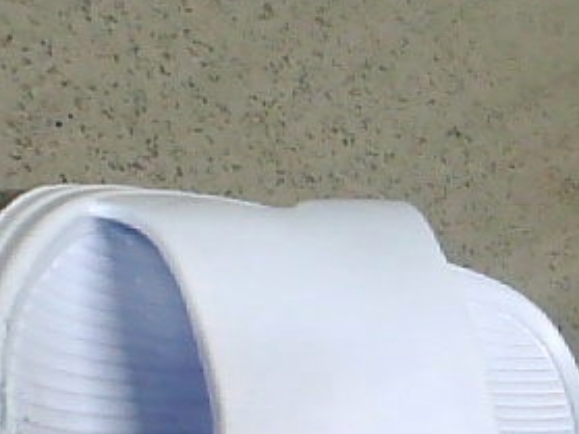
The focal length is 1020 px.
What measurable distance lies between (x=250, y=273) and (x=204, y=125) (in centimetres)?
9.1

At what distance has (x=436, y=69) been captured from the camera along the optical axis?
1.397 ft

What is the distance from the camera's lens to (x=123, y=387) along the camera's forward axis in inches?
8.41

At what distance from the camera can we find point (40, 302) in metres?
0.20

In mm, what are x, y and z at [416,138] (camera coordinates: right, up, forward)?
(48, 30, 392)

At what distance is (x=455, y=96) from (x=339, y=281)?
0.707 ft

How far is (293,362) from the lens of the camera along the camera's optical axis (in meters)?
0.22

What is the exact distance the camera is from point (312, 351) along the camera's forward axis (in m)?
0.22

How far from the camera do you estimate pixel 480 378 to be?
24.6cm

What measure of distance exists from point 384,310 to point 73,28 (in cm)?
11.5

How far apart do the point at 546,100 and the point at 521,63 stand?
0.072 feet

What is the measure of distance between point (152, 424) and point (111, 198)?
0.05m

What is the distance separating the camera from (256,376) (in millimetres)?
210

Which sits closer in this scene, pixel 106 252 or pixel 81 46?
pixel 106 252

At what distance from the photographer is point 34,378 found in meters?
0.20

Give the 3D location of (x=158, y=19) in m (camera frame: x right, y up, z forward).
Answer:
(-0.039, 0.059, 0.304)

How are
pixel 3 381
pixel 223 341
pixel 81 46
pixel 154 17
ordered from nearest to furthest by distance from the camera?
pixel 3 381, pixel 223 341, pixel 81 46, pixel 154 17

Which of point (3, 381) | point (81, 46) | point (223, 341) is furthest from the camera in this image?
point (81, 46)

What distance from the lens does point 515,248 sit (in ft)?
1.37

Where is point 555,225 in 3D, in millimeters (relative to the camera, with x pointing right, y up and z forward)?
(115, -4, 454)

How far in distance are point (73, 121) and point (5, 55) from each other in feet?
0.08

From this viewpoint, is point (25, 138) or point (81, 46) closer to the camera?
point (25, 138)

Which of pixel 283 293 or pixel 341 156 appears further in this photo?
pixel 341 156
